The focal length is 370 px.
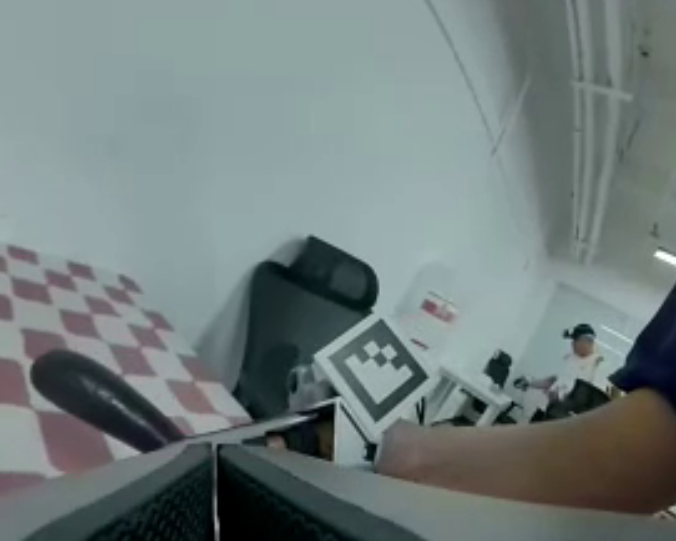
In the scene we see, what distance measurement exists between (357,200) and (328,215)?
0.508 ft

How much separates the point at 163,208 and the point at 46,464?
0.72 meters

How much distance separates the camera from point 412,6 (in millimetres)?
1255

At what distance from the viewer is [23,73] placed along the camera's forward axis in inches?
19.58

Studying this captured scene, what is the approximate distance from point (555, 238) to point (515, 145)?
2.04 m

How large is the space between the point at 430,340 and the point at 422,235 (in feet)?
1.74

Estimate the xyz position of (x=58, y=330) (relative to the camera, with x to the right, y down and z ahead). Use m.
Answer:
(-0.406, 0.096, 0.450)

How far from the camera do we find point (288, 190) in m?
1.15

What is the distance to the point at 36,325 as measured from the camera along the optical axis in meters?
0.42

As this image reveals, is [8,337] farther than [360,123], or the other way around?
[360,123]

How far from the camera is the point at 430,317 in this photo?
6.444ft

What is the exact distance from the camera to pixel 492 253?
106.63 inches

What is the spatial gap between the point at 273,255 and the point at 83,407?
3.328 ft

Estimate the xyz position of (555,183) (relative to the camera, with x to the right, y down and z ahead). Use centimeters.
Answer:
(195.1, -73.8, 330.8)

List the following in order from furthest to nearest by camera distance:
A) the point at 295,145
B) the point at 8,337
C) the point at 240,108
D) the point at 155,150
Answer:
the point at 295,145, the point at 240,108, the point at 155,150, the point at 8,337

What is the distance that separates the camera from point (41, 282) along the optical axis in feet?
1.77

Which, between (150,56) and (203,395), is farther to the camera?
(150,56)

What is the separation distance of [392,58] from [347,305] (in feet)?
2.91

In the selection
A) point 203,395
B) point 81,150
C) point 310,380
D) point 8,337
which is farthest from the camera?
point 81,150

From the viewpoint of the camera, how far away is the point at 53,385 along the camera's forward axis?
0.649ft

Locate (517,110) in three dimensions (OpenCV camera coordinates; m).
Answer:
(1.115, -0.926, 2.202)

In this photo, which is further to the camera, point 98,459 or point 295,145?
point 295,145

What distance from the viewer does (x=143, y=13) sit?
2.078 feet
